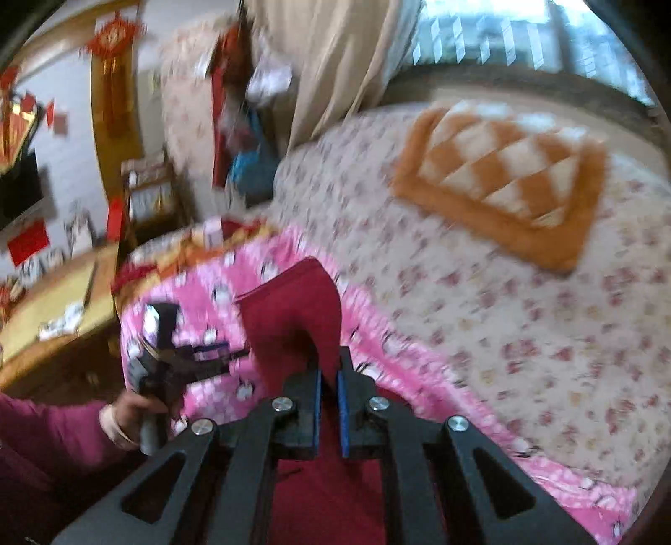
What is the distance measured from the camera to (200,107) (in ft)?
3.60

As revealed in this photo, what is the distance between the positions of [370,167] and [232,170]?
66.0 centimetres

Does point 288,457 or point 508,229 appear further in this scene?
point 508,229

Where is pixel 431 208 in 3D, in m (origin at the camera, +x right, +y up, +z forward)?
(0.202, 0.148, 0.439)

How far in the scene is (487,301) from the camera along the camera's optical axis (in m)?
0.38

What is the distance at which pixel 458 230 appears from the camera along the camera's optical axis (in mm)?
411

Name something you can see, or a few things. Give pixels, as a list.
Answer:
- wooden table [54,301]
- red garment [294,310]

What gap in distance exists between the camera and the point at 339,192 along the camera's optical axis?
66.1cm

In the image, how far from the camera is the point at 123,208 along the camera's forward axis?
1216 millimetres

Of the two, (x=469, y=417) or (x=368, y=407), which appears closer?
(x=368, y=407)

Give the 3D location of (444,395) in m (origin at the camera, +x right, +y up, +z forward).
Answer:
(0.205, -0.186, 0.375)

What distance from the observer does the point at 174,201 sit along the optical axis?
135.2cm

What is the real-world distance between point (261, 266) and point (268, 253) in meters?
0.04

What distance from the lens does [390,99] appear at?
662mm

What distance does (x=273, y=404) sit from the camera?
7.9cm

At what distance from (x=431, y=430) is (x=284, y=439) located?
0.05 metres

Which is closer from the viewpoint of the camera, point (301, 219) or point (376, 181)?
point (376, 181)

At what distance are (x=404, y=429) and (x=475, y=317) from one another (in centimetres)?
40.2
